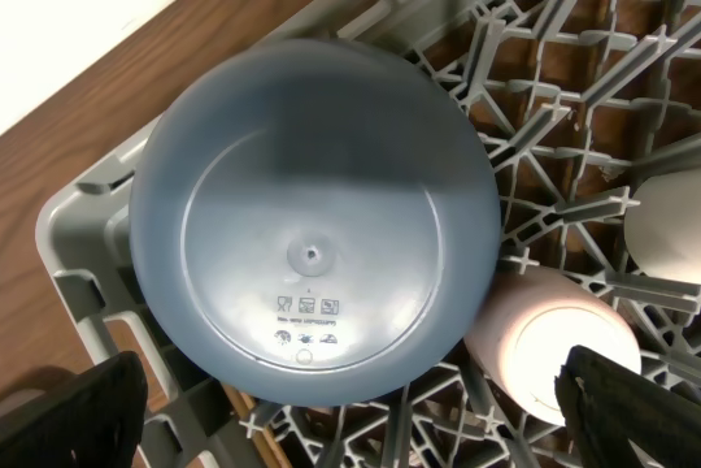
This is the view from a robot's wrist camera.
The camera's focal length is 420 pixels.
Tell me the sideways offset of the white cup at (700, 226) relative to the end effector. No need to be exact.
Answer: 16 cm to the right
Does the upturned dark-blue dish at (312, 221) lie left or right of the jaws?
Answer: left
How far must you still advance to be level with the white cup at (700, 226)? No need to be exact.
Answer: 11 cm
Checking alignment with the pink cup at (557, 343): does the arm go left or right?
Answer: right
After going 12 cm forward, am I still short of the pink cup at (557, 343)? (Y/N)
Answer: N
How far is it, along the gripper's heading, from the fingertips to the upturned dark-blue dish at (312, 221)? No need to be exact.
Answer: 10 cm
